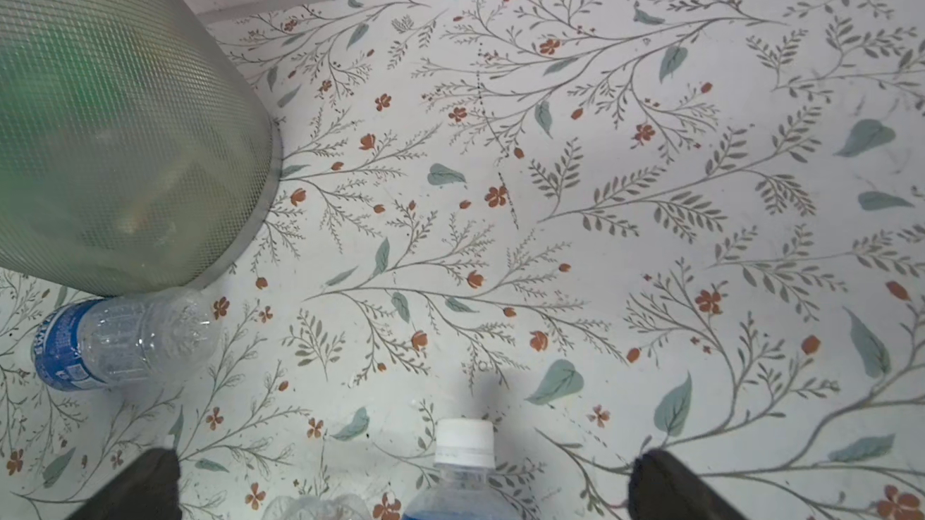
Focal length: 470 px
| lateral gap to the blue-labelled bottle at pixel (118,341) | left 20.5 centimetres |
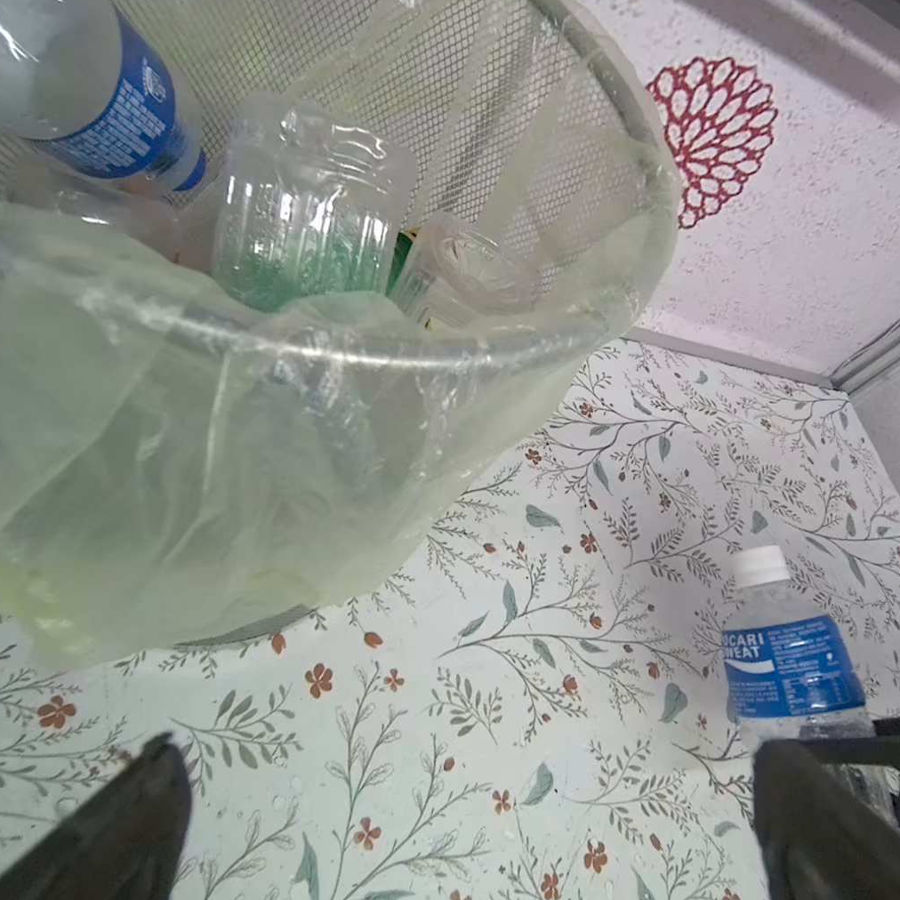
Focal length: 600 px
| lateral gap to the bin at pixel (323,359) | left 3.1 centimetres |
